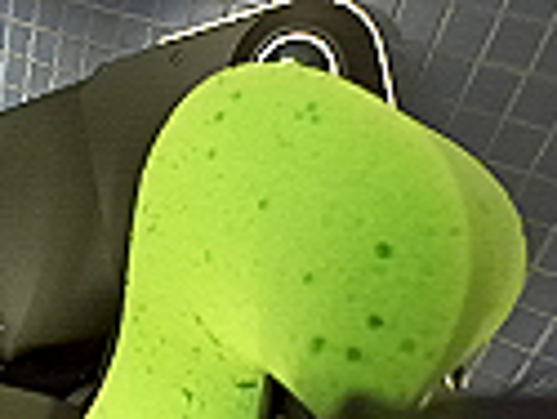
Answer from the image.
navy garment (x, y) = No navy garment in view.
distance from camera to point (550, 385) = 53.5 centimetres.
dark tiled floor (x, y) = (545, 135)
